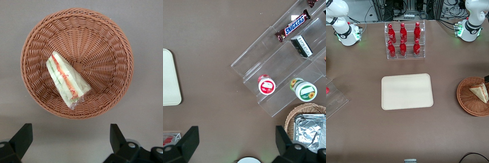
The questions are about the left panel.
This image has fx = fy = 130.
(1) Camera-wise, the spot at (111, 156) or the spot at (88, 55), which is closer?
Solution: spot at (111, 156)
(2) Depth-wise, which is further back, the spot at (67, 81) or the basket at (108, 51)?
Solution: basket at (108, 51)
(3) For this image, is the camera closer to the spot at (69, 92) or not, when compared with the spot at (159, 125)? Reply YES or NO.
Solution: YES
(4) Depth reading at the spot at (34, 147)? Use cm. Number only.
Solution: 49.0
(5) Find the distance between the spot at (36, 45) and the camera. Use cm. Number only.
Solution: 33.9
